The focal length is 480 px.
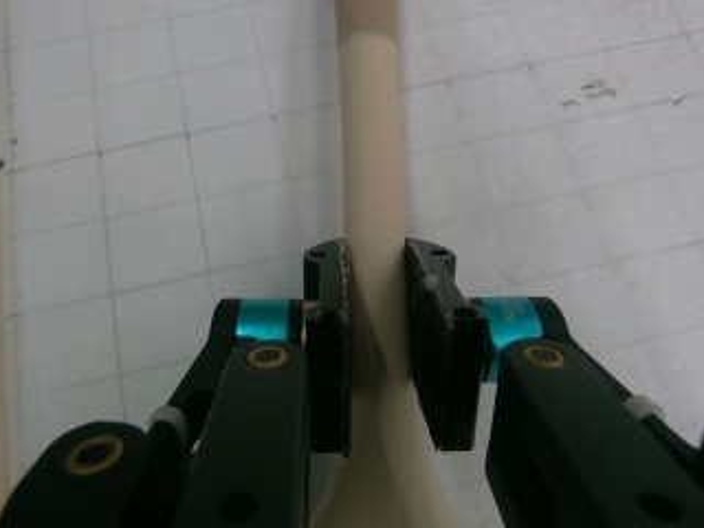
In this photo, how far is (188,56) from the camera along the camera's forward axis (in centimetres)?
13.3

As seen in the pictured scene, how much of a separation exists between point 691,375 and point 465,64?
9.5 cm

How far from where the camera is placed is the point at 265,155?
0.125 metres

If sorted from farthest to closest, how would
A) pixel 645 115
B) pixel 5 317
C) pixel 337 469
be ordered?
1. pixel 645 115
2. pixel 5 317
3. pixel 337 469

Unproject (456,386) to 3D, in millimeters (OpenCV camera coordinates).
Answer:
(16, 18, 72)

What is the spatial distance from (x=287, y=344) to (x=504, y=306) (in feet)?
0.119

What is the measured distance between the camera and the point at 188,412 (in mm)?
64

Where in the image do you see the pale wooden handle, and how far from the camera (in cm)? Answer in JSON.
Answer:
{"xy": [372, 166], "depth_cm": 10.1}

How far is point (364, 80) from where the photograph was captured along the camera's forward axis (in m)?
0.112

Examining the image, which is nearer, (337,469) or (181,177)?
(337,469)

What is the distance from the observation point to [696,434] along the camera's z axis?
0.355ft

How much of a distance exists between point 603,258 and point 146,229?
0.113 meters

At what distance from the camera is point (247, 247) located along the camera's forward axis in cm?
11.8

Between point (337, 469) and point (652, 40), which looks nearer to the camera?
point (337, 469)

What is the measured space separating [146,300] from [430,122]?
3.39 inches

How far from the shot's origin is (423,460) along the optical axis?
3.40 inches

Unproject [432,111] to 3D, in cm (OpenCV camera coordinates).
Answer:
(2.1, -4.1, 13.0)

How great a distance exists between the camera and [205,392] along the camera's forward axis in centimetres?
6.7
